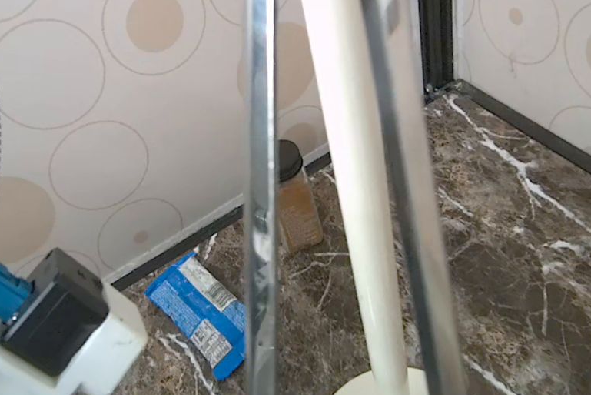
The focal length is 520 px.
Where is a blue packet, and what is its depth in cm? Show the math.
Location: (187, 292)
Opposite edges: (184, 333), (231, 294)
Apparent size = √((231 - 184)² + (333 - 294)²) = 61 px
Real size ≈ 5.4 cm
Depth = focal length × real size / apparent size = 520 × 5.4 / 61 = 46.0 cm
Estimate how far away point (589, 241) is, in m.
0.456
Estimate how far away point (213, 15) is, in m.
0.535
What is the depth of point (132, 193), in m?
0.592
